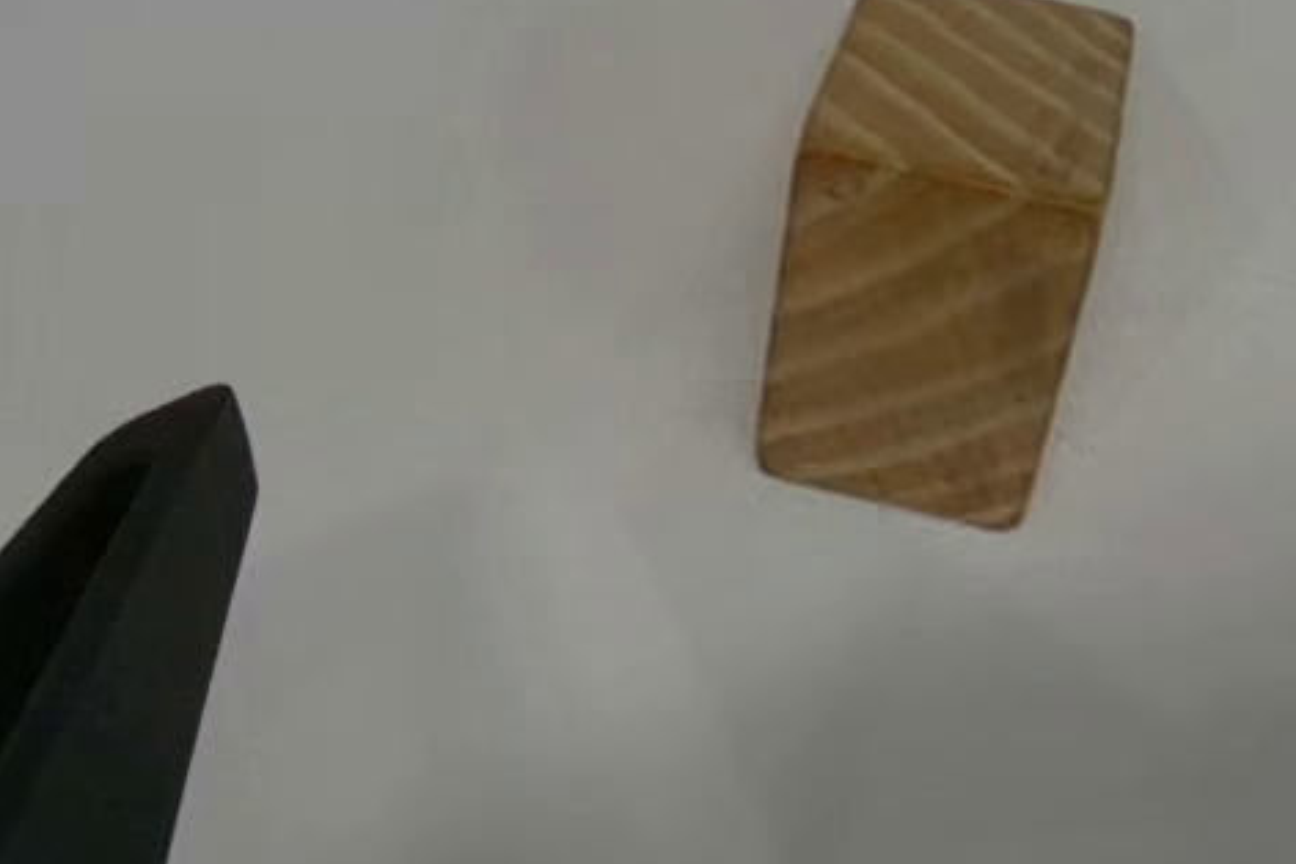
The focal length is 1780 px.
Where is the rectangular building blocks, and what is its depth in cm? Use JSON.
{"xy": [947, 246], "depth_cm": 14.0}
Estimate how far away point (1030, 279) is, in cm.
14.0
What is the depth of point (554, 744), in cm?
15.9
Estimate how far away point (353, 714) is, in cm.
16.0
